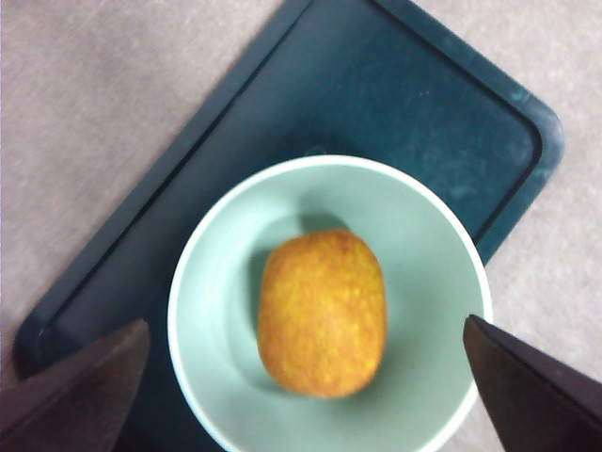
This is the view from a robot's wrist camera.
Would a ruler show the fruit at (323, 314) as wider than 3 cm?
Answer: Yes
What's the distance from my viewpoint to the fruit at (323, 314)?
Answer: Approx. 171 mm
